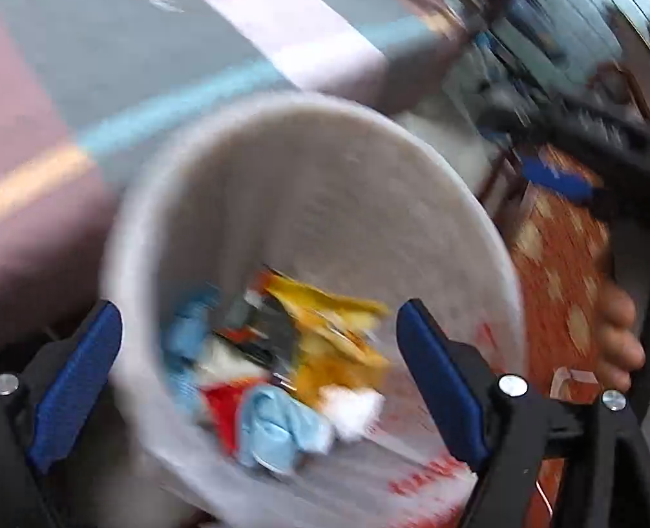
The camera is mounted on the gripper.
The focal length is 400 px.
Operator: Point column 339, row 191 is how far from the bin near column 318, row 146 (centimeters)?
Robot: 5.5 centimeters
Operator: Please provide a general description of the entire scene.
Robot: The view looks down into a pale, round bin with a plastic liner, which holds yellow, blue, red and white pieces of refuse. A fabric with coloured stripes lies at the upper left, and a reddish patterned floor covering is visible on the right. Black gripper jaws with blue pads appear in the foreground, and part of a person's hand or foot is visible at the right edge.
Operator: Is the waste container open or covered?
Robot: The waste container is open.
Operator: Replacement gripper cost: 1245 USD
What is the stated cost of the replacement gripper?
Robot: The stated cost of the replacement gripper is 1245 USD.
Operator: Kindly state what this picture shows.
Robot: The picture shows a lined waste bin containing assorted colourful rubbish, seen from above between the blue-padded jaws of a gripper.
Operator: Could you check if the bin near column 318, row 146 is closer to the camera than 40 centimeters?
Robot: yes
